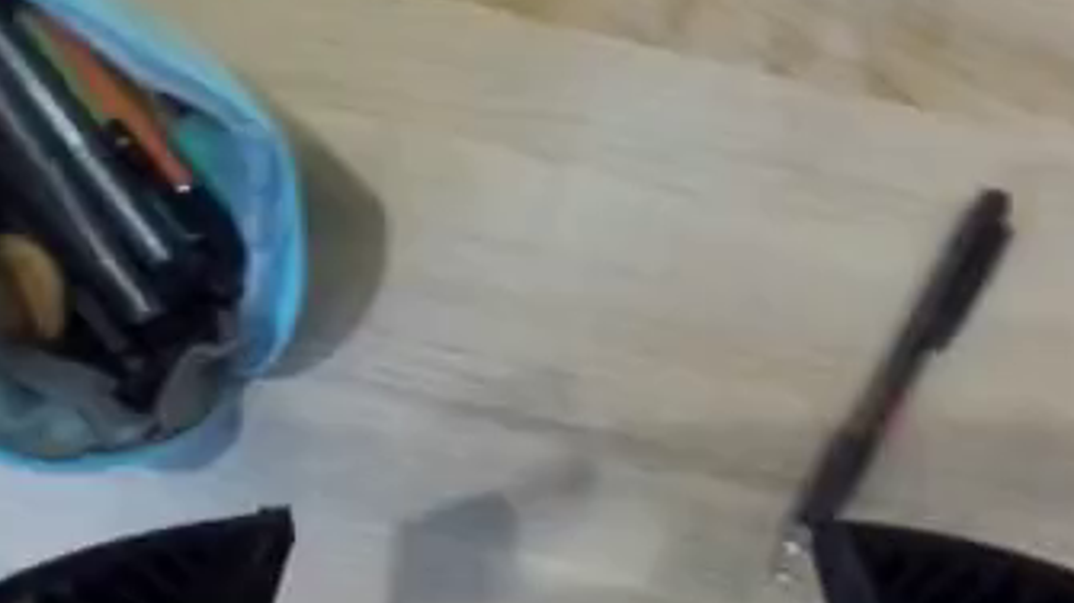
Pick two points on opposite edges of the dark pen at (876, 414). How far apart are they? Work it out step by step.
Actual size ≈ 14.6 cm
Endpoints: (780, 575), (1007, 195)
Size in pixels = √((1007 − 780)² + (575 − 195)²) = 443 px
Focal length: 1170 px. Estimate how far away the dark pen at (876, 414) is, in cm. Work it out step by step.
Distance from the camera = focal length × actual size ÷ size in pixels = 1170 × 14.6 ÷ 443 = 38.6 cm
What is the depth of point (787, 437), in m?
0.393
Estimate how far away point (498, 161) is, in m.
0.396
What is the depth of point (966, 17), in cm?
39.8
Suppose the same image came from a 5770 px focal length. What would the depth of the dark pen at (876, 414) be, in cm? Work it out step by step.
Distance from the camera = focal length × actual size ÷ size in pixels = 5770 × 14.6 ÷ 443 = 190.2 cm
